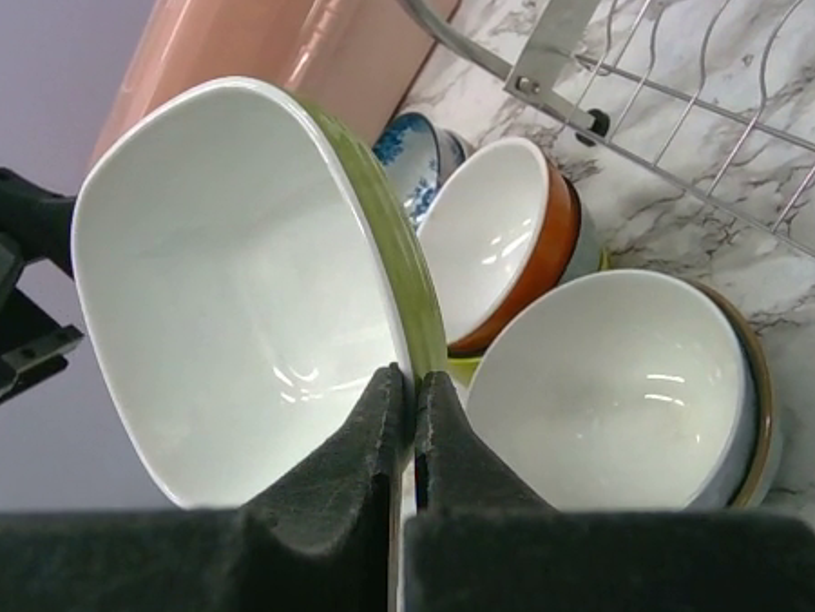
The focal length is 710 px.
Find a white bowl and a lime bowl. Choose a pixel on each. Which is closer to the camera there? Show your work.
White bowl: at (616, 395), depth ≈ 30.6 cm
Lime bowl: at (236, 290), depth ≈ 20.6 cm
Compare the depths: 20.6 < 30.6
Answer: lime bowl
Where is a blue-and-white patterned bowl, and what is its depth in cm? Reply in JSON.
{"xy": [408, 145], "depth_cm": 49.9}
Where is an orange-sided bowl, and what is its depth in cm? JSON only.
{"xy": [498, 236], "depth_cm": 40.5}
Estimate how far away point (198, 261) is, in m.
0.201
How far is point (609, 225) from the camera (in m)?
0.420
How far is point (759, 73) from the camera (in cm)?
36.4
